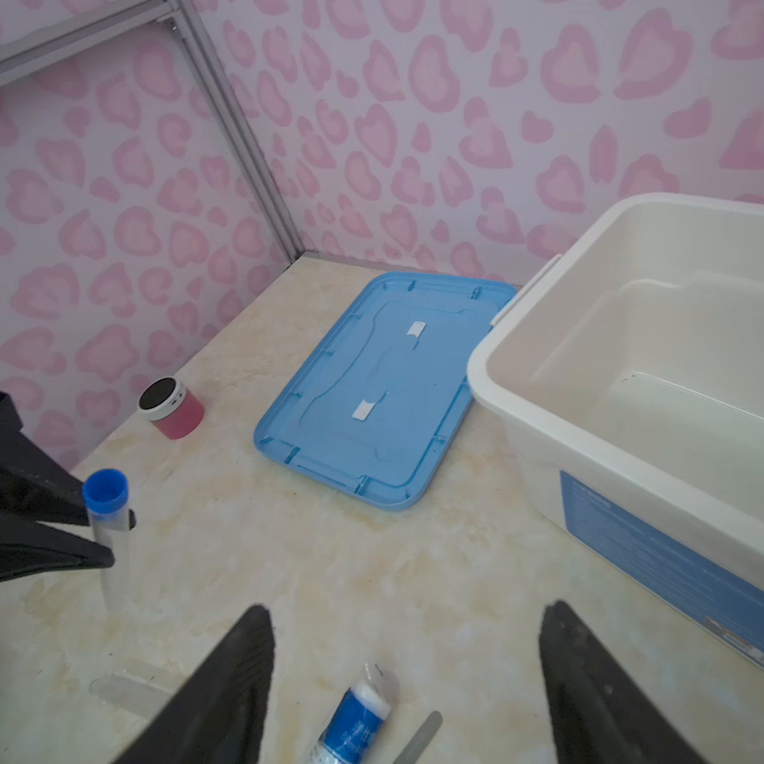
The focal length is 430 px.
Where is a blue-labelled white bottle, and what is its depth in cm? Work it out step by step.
Pixel: (353, 728)
Edge pixels: (335, 711), (375, 734)
Apparent span = √((375 − 335)² + (734 − 711)²) = 46 px
Real span ≈ 3.1 cm
Depth = focal length × real span / apparent span = 430 × 3.1 / 46 = 29.0 cm
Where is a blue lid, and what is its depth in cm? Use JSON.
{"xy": [361, 420], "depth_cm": 51.0}
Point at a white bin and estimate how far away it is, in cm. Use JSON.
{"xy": [747, 375], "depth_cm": 36.5}
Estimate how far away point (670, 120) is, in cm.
39.7
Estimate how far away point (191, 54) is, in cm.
65.3
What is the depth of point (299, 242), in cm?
87.6
